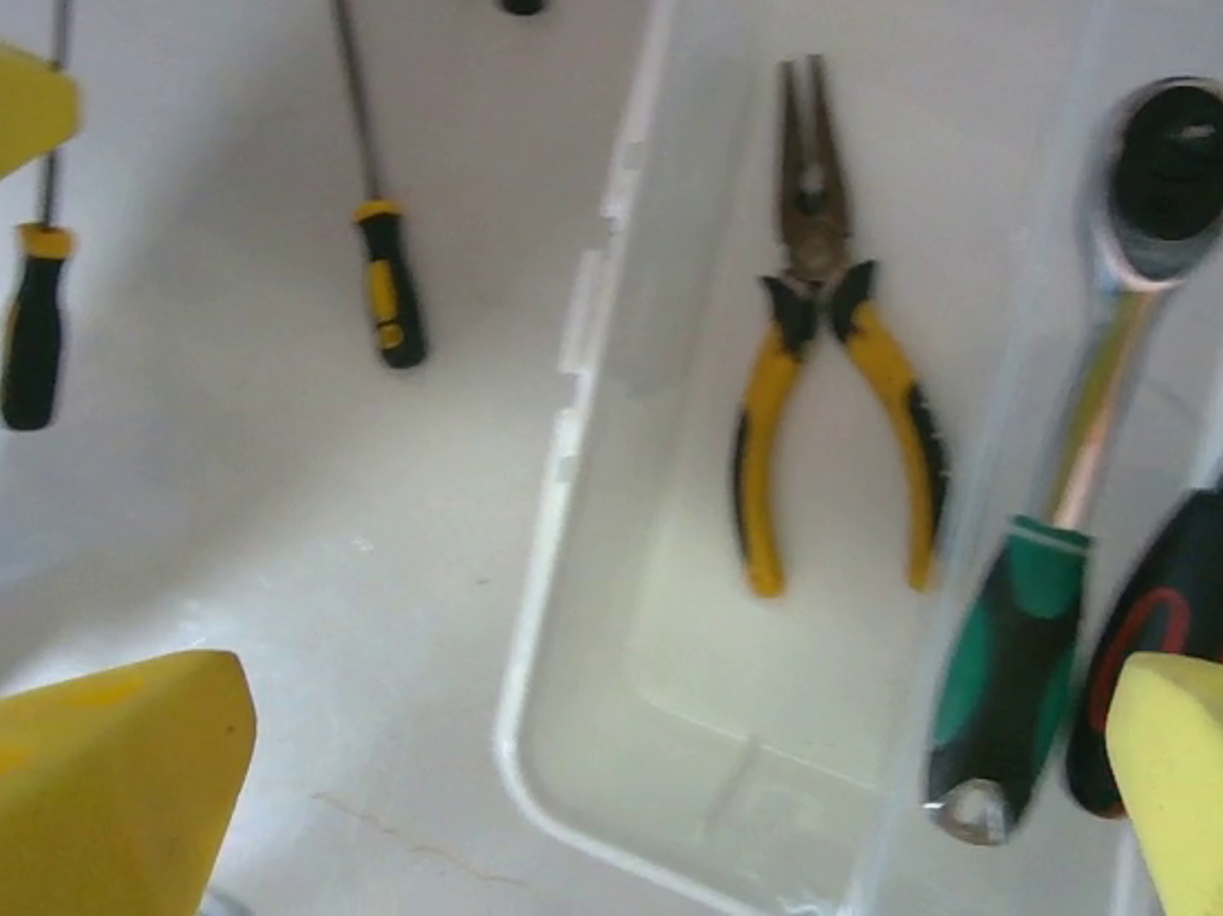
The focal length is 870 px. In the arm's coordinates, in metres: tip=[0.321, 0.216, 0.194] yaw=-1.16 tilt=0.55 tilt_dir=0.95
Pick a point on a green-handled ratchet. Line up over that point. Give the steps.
Green-handled ratchet: at (1069, 519)
Going straight down, the gripper lands at: (850, 497)
Gap right in the picture ≈ 0.051 m
Gap up in the picture ≈ 0.008 m (measured in the arm's xy plane; from this camera angle, the point appears below the landing spot)
Picture right, in the arm's axes = (cos(yaw), sin(yaw)) = (cos(-1.16), sin(-1.16)) = (0.399, -0.917)
Picture up, in the arm's axes = (-sin(yaw), cos(yaw)) = (0.917, 0.399)
Move = gap right × picture right + gap up × picture up = 0.051 × (0.399, -0.917) + 0.008 × (0.917, 0.399) = (0.028, -0.044) m
Goal = tip + move = (0.321, 0.216) + (0.028, -0.044) = (0.349, 0.172) m
Distance to move = √(0.028² + (-0.044)²) = 0.052 m
Lined up to begin with (within 0.02 m)? 0.052 ≥ 0.02, so no
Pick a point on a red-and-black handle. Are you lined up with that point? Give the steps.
Red-and-black handle: at (1182, 632)
Going straight down, the gripper lands at: (850, 497)
Gap right in the picture ≈ 0.069 m
Gap up in the picture ≈ -0.009 m
Picture right, in the arm's axes = (cos(yaw), sin(yaw)) = (cos(-1.16), sin(-1.16)) = (0.399, -0.917)
Picture up, in the arm's axes = (-sin(yaw), cos(yaw)) = (0.917, 0.399)
Move = gap right × picture right + gap up × picture up = 0.069 × (0.399, -0.917) + (-0.009) × (0.917, 0.399) = (0.019, -0.067) m
Goal = tip + move = (0.321, 0.216) + (0.019, -0.067) = (0.340, 0.149) m
Distance to move = √(0.019² + (-0.067)²) = 0.070 m
Lined up (within 0.02 m)? 0.070 ≥ 0.02, so no
